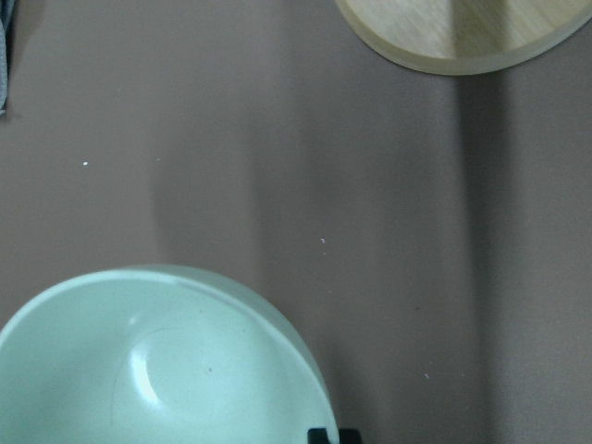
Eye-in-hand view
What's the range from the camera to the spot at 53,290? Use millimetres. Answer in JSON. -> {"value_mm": 164}
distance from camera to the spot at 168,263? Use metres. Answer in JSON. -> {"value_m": 0.270}
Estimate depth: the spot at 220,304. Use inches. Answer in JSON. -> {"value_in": 7.5}
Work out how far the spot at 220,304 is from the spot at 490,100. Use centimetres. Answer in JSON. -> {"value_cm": 16.4}
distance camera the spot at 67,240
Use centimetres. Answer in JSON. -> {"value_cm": 29.2}
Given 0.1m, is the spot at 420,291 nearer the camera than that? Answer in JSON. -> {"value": false}
